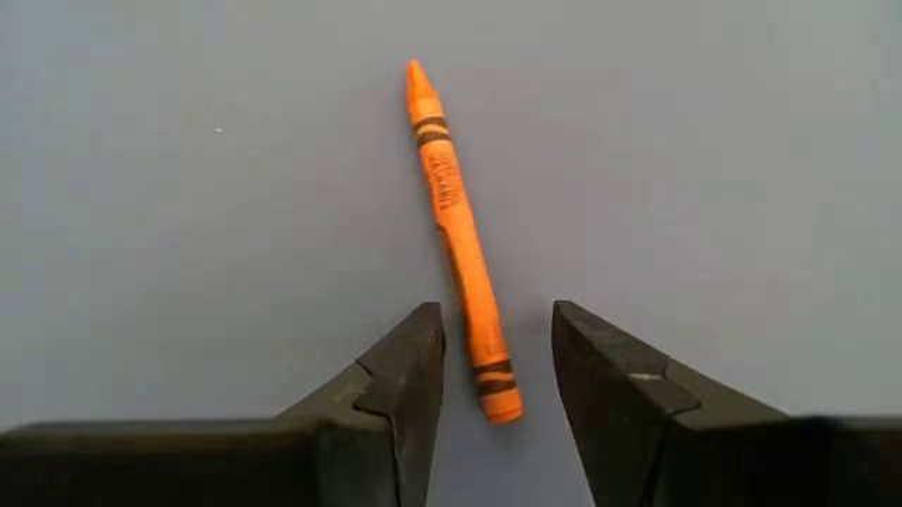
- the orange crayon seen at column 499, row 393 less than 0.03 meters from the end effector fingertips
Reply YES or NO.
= YES
